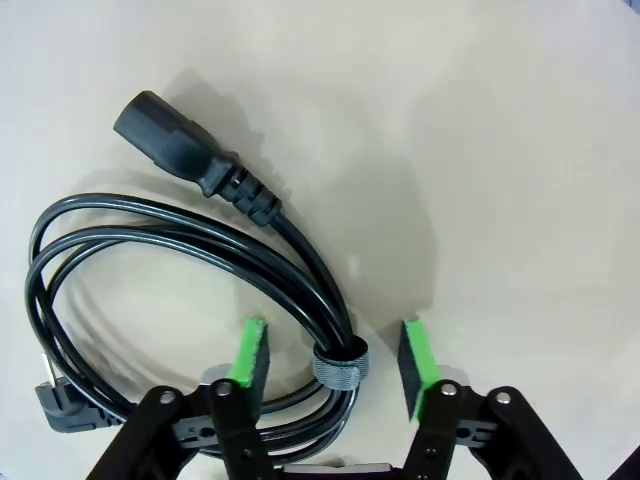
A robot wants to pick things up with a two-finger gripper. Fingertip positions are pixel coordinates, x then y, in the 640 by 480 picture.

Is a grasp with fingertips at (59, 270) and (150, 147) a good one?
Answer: No

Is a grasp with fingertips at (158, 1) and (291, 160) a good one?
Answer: No

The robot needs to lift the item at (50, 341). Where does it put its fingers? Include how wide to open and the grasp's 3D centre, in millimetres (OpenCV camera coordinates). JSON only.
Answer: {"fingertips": [[39, 189], [114, 268]], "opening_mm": 54, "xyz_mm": [-110, -9, 134]}

